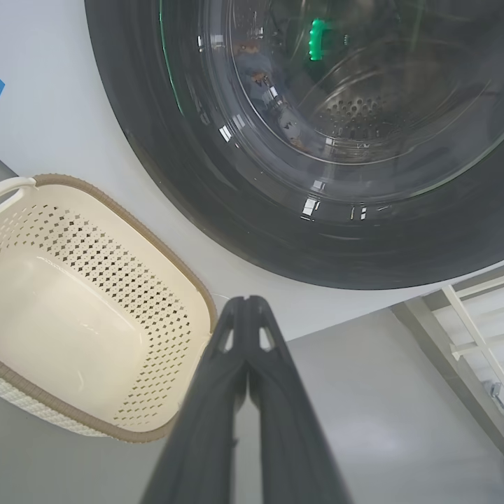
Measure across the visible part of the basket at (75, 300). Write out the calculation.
Physical size ~ 23.0 cm
Edges: (8, 400), (132, 218)
Apparent size = sqrt((132 - 8)**2 + (400 - 218)**2) = 220 px
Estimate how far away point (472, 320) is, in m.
1.293
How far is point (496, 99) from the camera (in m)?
0.284
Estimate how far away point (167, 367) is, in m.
0.412
